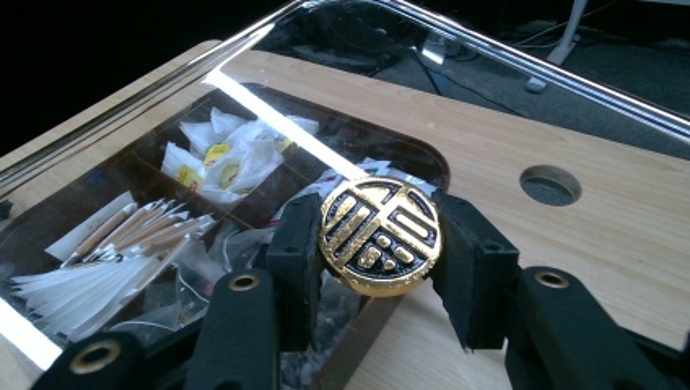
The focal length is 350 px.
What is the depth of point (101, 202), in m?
0.294
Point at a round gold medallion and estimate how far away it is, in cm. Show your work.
Position in the image: (379, 238)
Endpoints: (380, 177), (380, 294)
Span in the image = 294 - 177 = 117 px
True span ≈ 3.2 cm
Depth = focal length × true span / span in the image = 350 × 3.2 / 117 = 9.6 cm
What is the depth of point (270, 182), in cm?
28.3
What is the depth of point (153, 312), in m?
0.212
